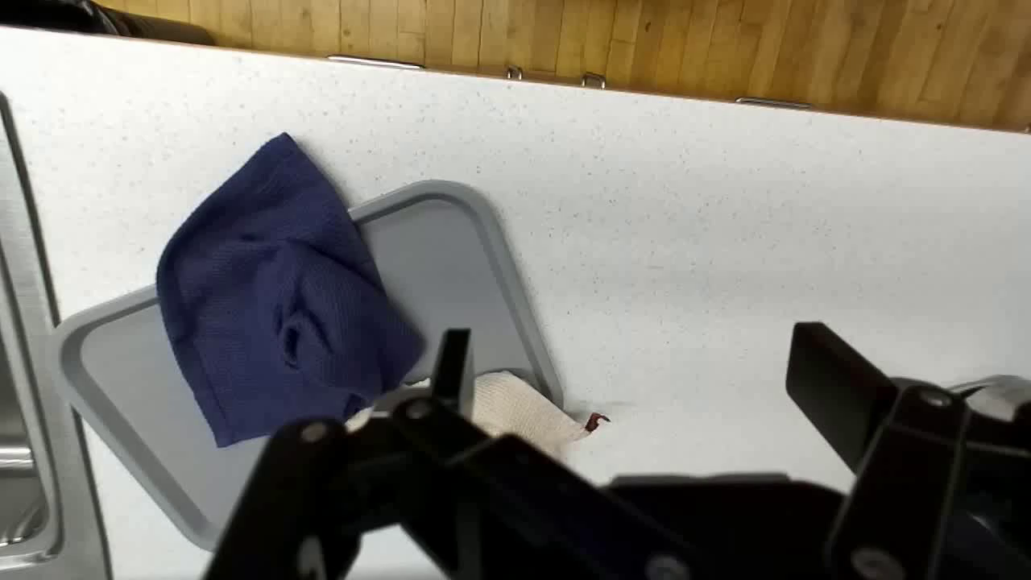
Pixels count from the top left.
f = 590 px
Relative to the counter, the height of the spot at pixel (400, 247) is 0.0 inches.
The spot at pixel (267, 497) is 17.3 inches above the counter.
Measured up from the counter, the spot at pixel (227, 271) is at 1.0 inches.
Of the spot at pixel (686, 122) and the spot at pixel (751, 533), the spot at pixel (751, 533) is higher.
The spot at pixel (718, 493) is 17.7 inches above the counter.
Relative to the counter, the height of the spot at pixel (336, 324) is 2.8 inches.
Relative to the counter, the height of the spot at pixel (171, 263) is 1.1 inches.
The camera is 20.3 inches above the counter.
